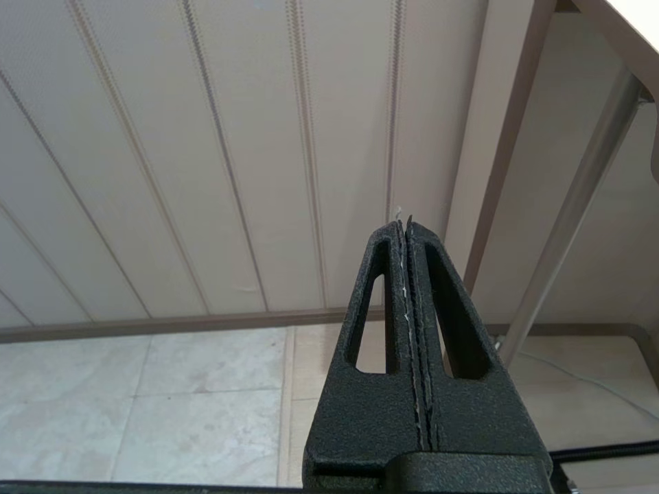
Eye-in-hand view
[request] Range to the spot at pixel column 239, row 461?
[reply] The distance from the camera to the spot at pixel column 239, row 461 is 88.5 centimeters.
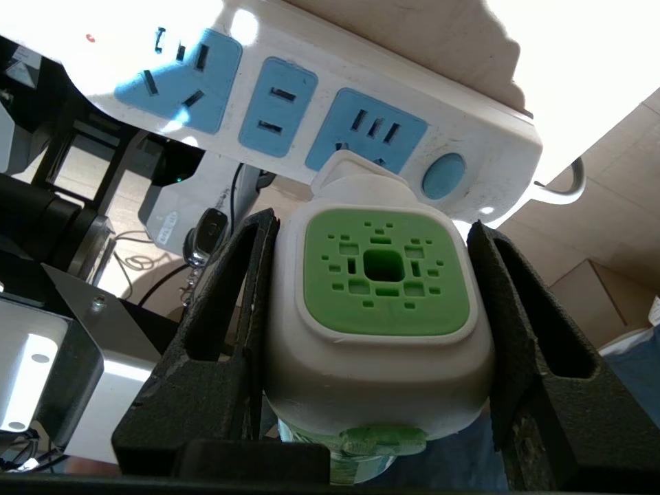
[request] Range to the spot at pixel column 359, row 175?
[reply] The distance from the camera to the spot at pixel column 359, row 175 is 13.0 centimeters.
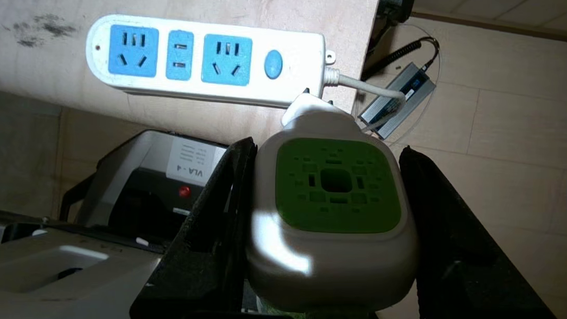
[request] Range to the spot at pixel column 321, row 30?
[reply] The distance from the camera to the spot at pixel column 321, row 30 is 25.7 centimeters.
